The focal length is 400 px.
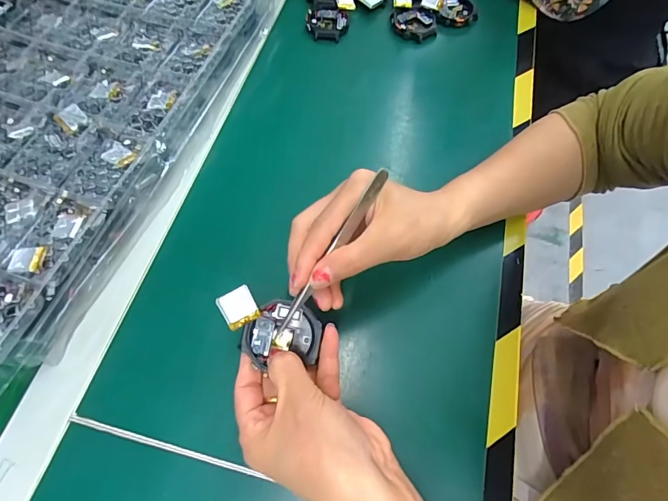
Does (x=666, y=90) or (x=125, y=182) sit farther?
(x=125, y=182)

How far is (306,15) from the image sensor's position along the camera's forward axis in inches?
18.48

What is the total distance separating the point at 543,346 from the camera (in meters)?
0.418

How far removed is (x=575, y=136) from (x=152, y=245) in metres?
0.368

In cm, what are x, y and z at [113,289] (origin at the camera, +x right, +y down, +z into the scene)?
(-18.2, 3.2, 33.4)

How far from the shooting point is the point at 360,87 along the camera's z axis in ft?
1.444

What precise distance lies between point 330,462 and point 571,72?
69.3 cm

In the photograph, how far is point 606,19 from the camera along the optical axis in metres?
0.568

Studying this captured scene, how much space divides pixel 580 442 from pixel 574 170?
0.227m

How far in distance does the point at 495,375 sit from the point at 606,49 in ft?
1.883

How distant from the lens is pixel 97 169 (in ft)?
1.100

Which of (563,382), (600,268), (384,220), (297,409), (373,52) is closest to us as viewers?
(297,409)

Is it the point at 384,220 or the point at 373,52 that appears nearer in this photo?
the point at 384,220

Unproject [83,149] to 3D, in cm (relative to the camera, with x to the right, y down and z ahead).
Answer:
(-21.6, -8.8, 34.9)

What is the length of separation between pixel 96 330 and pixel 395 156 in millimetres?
306

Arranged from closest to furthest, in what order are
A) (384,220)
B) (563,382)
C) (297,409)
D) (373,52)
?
(297,409)
(384,220)
(563,382)
(373,52)

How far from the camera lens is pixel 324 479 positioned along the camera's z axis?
20.3 cm

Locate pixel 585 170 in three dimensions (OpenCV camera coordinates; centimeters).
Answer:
(21.2, -6.7, 33.9)

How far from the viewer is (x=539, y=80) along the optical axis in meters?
0.650

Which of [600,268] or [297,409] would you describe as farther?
[600,268]

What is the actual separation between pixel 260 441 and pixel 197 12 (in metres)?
0.414

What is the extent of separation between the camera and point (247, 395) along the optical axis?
0.830 feet

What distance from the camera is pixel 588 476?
0.267 metres
